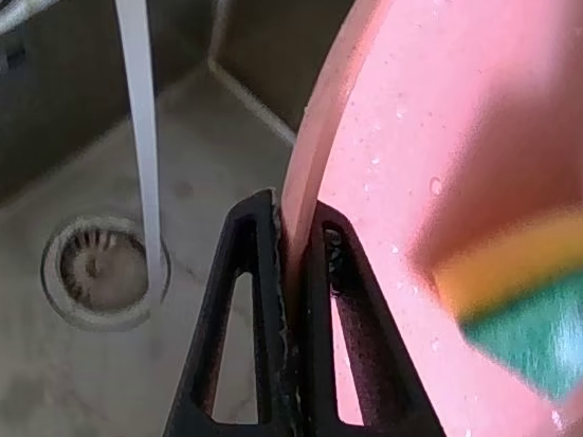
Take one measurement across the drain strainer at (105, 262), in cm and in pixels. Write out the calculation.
Actual size ≈ 10.9 cm
Opposite edges: (105, 216), (105, 329)
Apparent size = 329 − 216 = 113 px
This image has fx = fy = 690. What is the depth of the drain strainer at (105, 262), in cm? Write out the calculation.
Distance from the camera = focal length × actual size ÷ apparent size = 690 × 10.9 ÷ 113 = 66.6 cm
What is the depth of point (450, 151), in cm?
18.2
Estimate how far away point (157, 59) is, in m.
0.665
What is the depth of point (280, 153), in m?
0.723
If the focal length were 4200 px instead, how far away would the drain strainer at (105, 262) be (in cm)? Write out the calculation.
Distance from the camera = focal length × actual size ÷ apparent size = 4200 × 10.9 ÷ 113 = 405.1 cm
